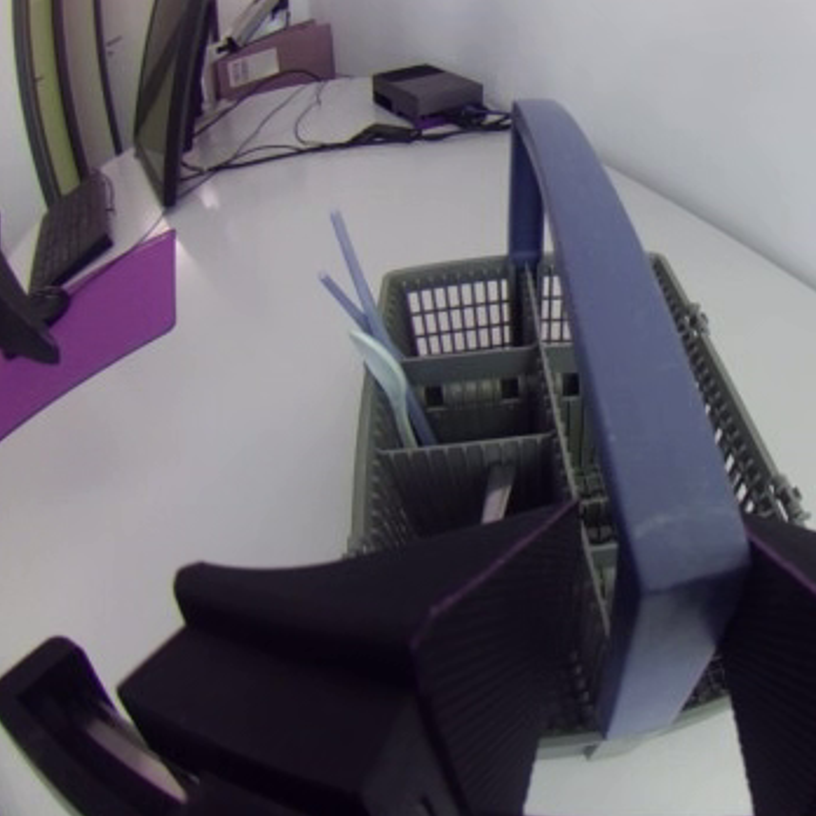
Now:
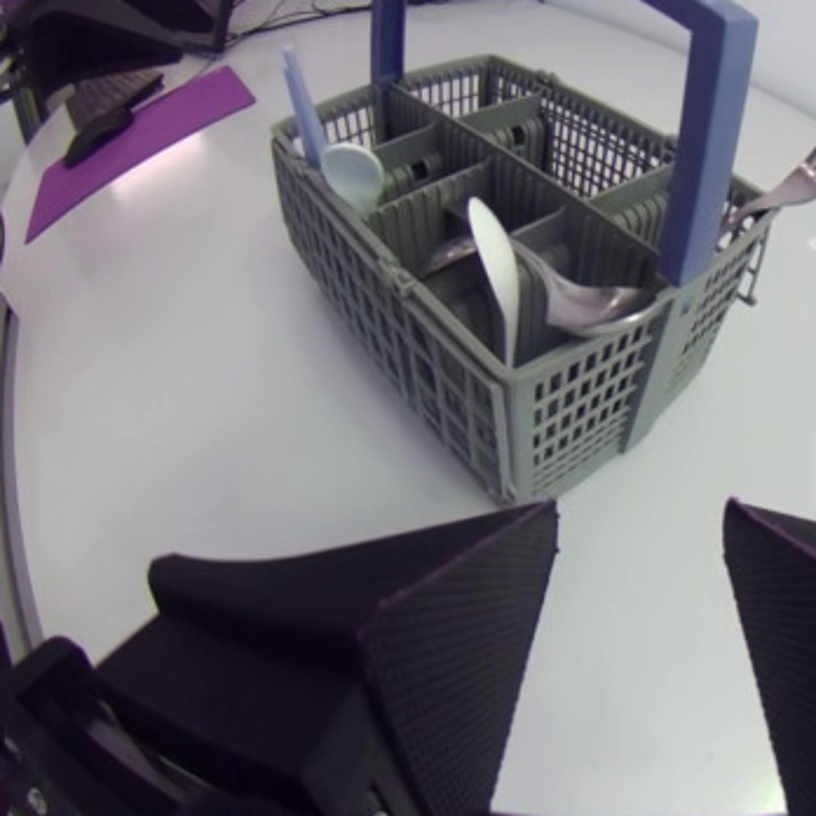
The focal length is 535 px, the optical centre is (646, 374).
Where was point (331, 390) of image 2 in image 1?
out of view
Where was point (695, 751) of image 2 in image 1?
out of view
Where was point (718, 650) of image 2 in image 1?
out of view
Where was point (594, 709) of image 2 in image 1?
out of view
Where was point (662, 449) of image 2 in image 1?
out of view
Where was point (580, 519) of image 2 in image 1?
out of view
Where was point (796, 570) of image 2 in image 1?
on the gripper
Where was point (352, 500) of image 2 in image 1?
out of view
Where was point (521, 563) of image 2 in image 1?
on the gripper
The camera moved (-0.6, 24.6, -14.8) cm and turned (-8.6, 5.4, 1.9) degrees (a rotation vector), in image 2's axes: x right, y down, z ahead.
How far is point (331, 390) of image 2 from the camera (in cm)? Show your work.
Same point in image 1: out of view, so can't triangulate
Estimated depth ≈ 25.6 cm
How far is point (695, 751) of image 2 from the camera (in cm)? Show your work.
Same point in image 1: out of view, so can't triangulate
Estimated depth ≈ 18.3 cm
